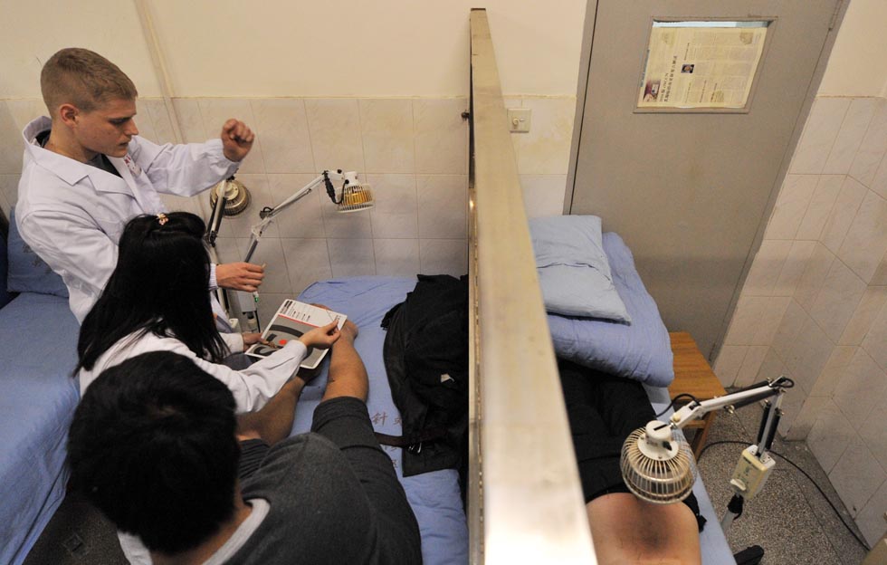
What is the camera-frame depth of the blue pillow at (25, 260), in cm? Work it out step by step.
Edges: (9, 214), (67, 297)
True size across the view: about 44.9 cm
Size in pixels = sqrt((67 - 9)^2 + (297 - 214)^2) = 101 px
Focal length: about 500 px
Depth = focal length * true size / size in pixels = 500 * 44.9 / 101 = 222.3 cm
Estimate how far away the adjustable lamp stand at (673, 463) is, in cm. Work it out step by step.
Edges: (619, 460), (774, 460)
True size across the view: about 26.5 cm
Size in pixels = 774 - 619 = 155 px
Depth = focal length * true size / size in pixels = 500 * 26.5 / 155 = 85.5 cm
